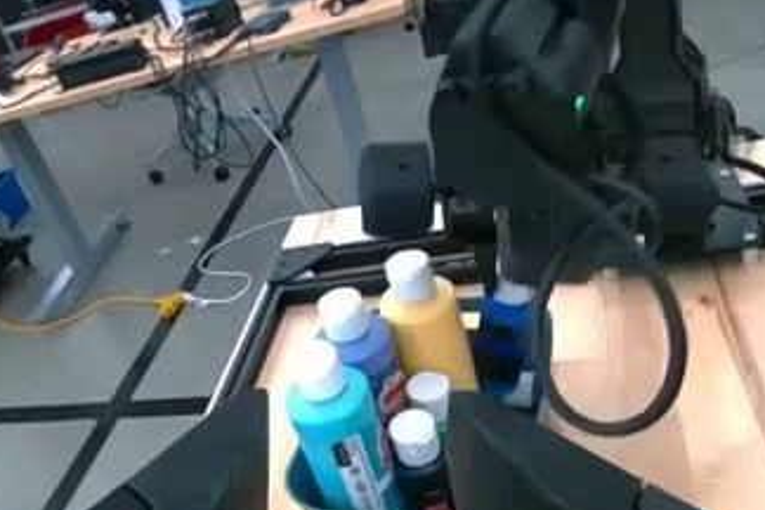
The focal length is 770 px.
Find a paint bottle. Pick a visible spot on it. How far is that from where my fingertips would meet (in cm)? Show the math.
Where the fingertips would meet: at (362, 431), depth ≈ 11.0 cm
Paint bottle: at (329, 404), depth ≈ 42.6 cm
Ahead = object depth - fingertip depth = 42.6 - 11.0 = 31.6 cm
Right of the fingertips ≈ 1.1 cm
Down from the fingertips ≈ 4.1 cm
Total distance = sqrt(ahead^2 + right^2 + down^2) = sqrt(31.6^2 + 1.1^2 + 4.1^2) = 31.9 cm
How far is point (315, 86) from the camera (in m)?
3.920
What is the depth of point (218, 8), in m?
2.115
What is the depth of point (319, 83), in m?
3.919
